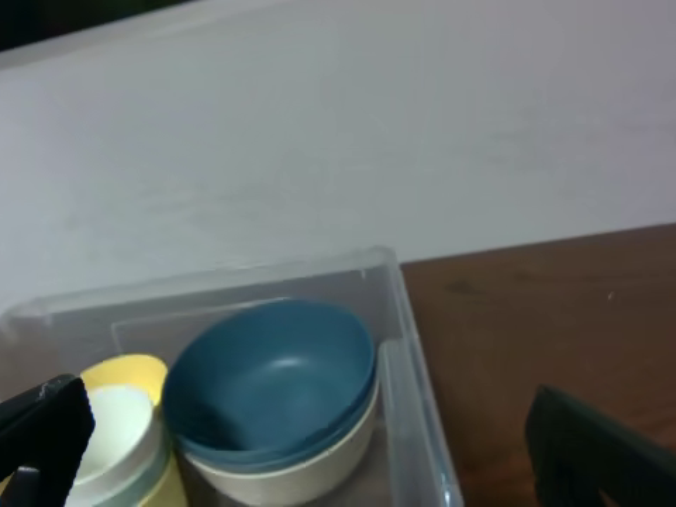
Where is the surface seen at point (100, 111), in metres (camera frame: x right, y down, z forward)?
(-0.295, -0.176, 0.543)

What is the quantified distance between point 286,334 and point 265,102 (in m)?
0.285

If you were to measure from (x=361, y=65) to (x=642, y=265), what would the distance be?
1.268 feet

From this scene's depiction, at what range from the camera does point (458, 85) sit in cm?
52.4

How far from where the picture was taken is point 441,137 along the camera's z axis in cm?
55.0

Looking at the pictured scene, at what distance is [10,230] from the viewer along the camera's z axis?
62.2 cm

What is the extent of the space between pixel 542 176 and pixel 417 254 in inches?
7.01

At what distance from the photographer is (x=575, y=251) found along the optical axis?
0.586m

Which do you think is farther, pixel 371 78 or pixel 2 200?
pixel 2 200

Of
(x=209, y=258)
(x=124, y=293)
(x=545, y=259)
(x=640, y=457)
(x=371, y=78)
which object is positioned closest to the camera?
(x=640, y=457)

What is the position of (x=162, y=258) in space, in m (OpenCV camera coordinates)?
(-0.251, 0.007, 0.636)

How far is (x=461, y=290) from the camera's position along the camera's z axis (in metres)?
0.555

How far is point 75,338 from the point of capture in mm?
442

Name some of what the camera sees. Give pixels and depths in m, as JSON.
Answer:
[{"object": "blue bowl", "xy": [268, 379], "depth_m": 0.406}]

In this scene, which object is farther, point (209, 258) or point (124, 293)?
point (209, 258)

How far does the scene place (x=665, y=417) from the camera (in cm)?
36.1

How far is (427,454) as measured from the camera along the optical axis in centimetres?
21.0

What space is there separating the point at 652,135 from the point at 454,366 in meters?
0.366
